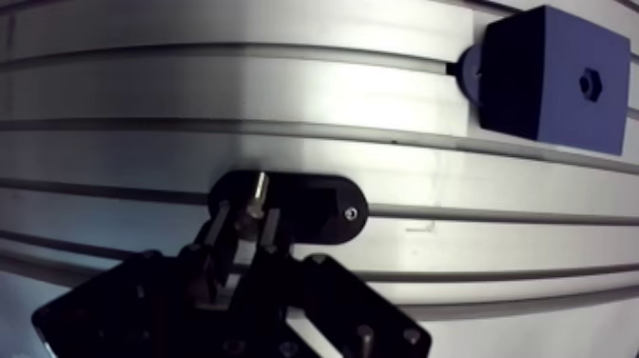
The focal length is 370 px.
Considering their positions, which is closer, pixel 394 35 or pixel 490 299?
pixel 394 35

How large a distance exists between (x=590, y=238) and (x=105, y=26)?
428 millimetres

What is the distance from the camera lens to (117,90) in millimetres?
220

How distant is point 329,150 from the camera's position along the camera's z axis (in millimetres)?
234

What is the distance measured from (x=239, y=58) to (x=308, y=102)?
0.174 ft

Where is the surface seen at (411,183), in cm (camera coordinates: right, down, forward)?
(6.4, -0.4, 24.1)

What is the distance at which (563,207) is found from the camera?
247 mm

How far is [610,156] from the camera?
23.8 cm

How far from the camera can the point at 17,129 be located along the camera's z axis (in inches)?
8.84

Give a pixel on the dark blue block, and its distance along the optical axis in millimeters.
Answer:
(542, 75), 157 millimeters

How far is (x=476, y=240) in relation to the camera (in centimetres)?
25.2

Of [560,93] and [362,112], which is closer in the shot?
[560,93]

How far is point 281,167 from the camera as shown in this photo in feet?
0.78

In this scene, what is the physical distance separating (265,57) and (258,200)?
9.5 cm

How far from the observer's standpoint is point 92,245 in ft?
0.81

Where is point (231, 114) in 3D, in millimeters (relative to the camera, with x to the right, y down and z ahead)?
(-54, -47, 226)

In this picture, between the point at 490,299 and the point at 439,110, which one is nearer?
the point at 439,110

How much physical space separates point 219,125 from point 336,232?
0.10m
